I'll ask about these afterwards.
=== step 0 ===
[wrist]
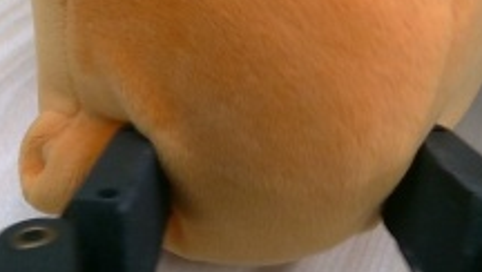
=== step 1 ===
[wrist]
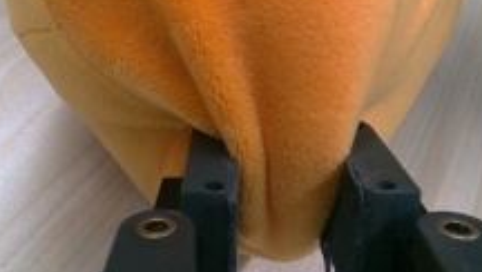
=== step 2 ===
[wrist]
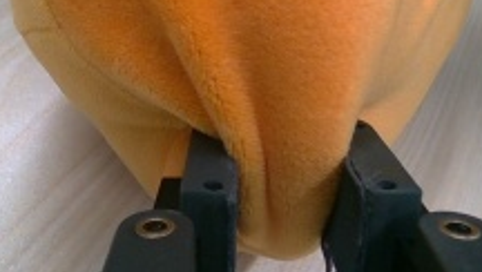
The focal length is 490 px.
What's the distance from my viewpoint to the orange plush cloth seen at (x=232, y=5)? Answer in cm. 7.3 centimeters from the camera.
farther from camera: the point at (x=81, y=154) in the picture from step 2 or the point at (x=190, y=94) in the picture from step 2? The point at (x=81, y=154) in the picture from step 2 is further away.
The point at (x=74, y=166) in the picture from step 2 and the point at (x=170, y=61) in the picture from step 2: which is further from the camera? The point at (x=74, y=166) in the picture from step 2, I'd say.
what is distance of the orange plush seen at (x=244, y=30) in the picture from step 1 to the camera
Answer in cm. About 7.8 centimeters.
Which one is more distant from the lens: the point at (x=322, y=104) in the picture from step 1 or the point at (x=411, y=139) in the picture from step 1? The point at (x=411, y=139) in the picture from step 1 is further away.
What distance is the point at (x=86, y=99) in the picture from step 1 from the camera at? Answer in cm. I'd estimate 9.8 centimeters.
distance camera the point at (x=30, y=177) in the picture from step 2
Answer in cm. The camera is 14.0 centimeters from the point at (x=30, y=177) in the picture from step 2.
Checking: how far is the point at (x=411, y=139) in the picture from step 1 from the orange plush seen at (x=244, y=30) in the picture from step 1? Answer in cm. Straight line: 14.1 centimeters.
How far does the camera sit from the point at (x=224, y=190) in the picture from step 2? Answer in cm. Roughly 7.5 centimeters from the viewpoint.
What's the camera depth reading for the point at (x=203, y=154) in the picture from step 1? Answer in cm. Approximately 8.5 centimeters.
